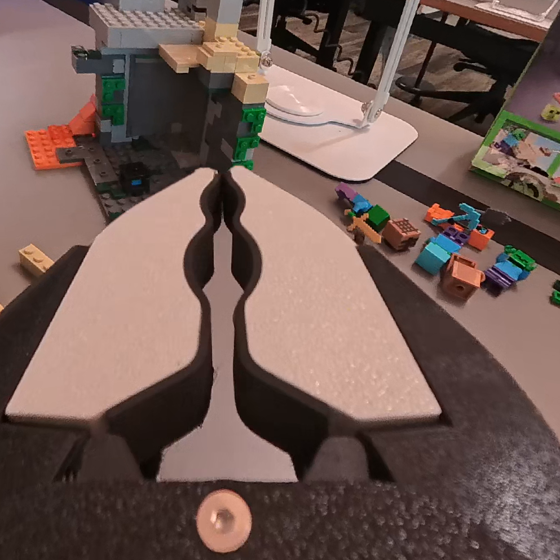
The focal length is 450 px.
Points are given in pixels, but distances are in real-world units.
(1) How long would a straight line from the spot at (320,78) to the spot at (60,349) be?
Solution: Around 0.531 m, point to point.
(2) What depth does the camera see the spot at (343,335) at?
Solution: Around 0.081 m.
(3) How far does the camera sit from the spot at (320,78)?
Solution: That's 0.529 m.
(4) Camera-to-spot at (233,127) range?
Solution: 0.273 m, roughly.
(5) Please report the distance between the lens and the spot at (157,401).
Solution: The camera is 0.069 m from the spot at (157,401).
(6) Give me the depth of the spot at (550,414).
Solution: It's about 0.255 m away.
